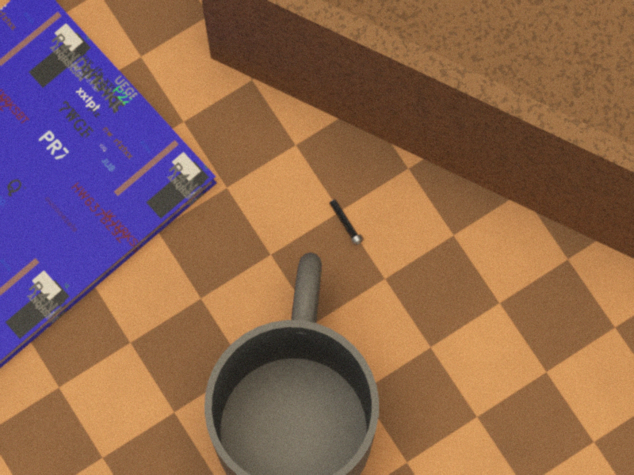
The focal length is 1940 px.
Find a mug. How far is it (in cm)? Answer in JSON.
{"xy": [292, 395], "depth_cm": 88.0}
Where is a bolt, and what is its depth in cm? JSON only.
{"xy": [346, 223], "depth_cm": 89.7}
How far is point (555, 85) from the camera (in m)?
0.914
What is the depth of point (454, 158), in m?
0.885
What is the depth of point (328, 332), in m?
0.805
